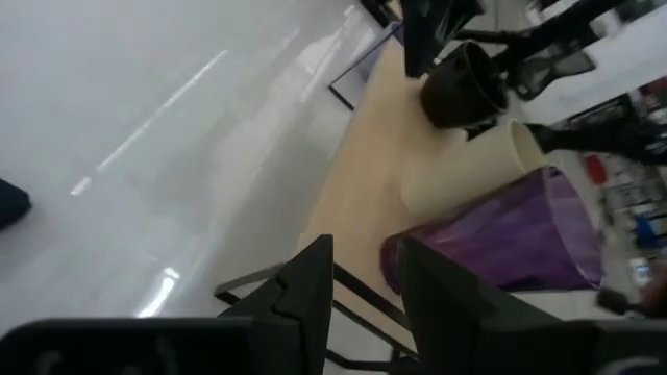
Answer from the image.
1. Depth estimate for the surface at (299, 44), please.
around 52.6 cm
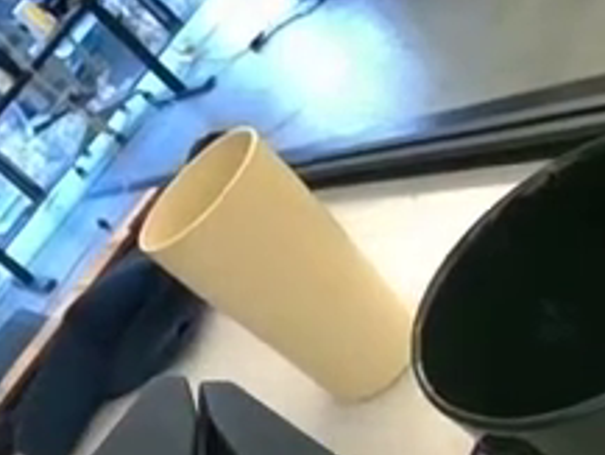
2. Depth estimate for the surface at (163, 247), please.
around 41.1 cm
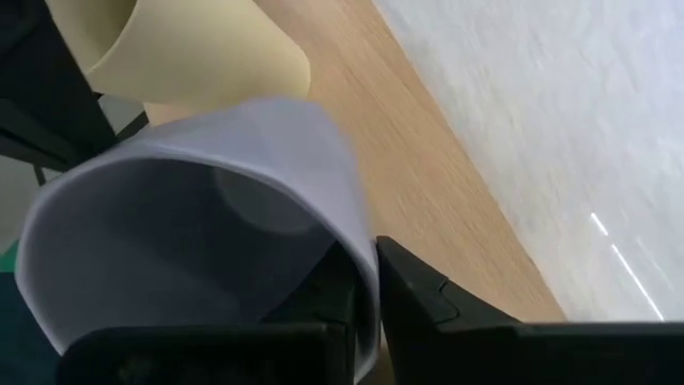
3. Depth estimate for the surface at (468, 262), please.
around 19.6 cm
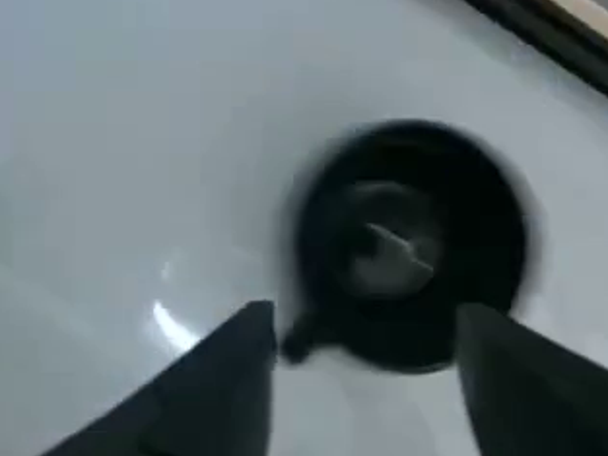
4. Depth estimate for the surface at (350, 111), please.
around 36.2 cm
